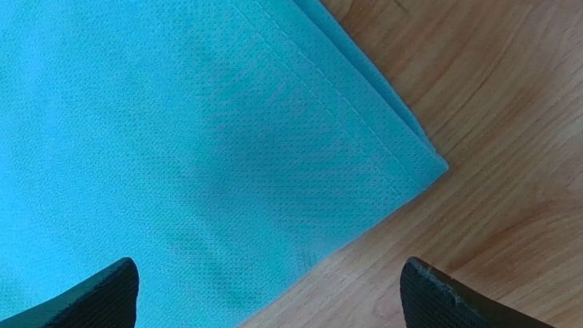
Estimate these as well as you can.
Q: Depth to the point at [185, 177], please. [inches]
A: About 6.7 inches
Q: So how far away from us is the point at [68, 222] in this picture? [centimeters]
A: About 19.0 centimeters
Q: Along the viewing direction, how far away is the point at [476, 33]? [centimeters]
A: About 13.5 centimeters
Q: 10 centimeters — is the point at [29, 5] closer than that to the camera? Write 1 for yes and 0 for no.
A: 0
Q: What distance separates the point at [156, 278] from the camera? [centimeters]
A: About 18.4 centimeters
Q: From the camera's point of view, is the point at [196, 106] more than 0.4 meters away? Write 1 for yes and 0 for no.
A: 0
